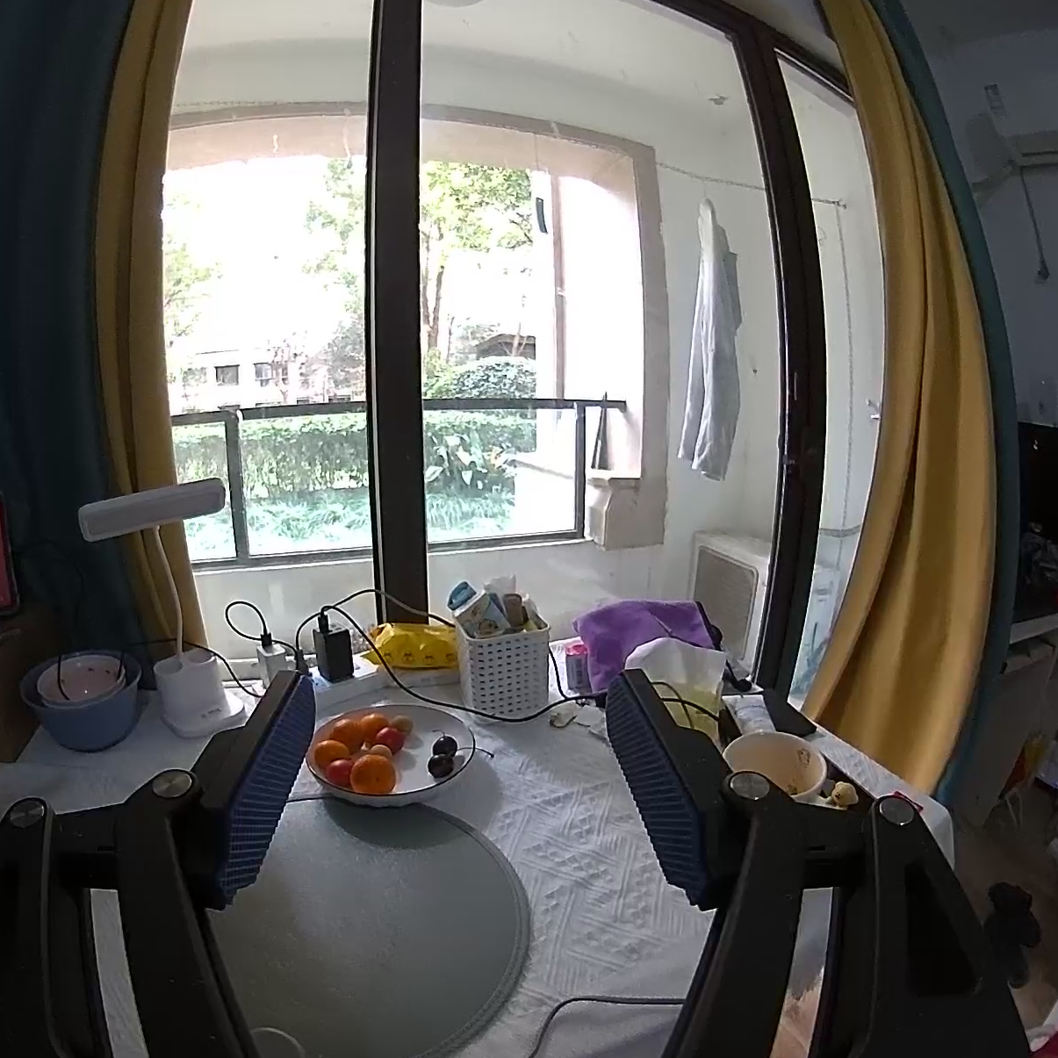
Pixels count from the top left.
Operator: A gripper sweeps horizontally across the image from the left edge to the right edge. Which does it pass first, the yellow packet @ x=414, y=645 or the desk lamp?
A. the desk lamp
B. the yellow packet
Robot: A
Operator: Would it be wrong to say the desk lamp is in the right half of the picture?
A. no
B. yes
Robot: B
